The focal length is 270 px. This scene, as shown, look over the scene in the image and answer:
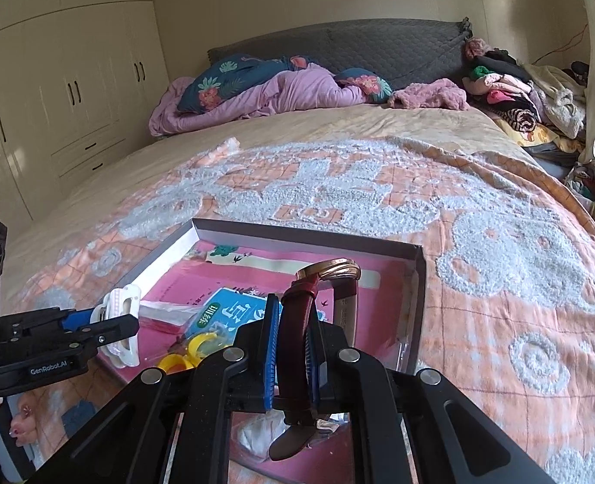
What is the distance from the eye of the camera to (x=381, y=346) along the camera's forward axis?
20.2 centimetres

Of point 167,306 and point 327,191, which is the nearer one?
point 167,306

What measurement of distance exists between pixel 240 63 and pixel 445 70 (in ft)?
4.460

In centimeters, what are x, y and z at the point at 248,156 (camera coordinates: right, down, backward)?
(-13.2, -23.1, -69.1)

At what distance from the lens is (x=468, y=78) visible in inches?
48.30

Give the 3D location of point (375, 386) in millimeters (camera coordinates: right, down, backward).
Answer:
(21, 39, -63)

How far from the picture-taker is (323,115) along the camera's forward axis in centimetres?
111.8

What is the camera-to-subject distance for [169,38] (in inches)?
78.29

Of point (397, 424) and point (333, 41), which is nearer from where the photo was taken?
point (397, 424)

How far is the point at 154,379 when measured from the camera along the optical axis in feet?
0.202

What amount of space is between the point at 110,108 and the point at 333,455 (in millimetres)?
2742

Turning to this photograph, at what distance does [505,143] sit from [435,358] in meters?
0.773

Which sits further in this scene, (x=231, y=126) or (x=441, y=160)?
(x=231, y=126)

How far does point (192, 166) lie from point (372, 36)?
1656 millimetres

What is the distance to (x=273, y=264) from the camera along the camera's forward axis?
311 millimetres

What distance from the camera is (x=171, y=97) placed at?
4.737 feet

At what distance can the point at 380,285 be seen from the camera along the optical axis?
25.9cm

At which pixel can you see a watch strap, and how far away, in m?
(296, 334), 0.094 m
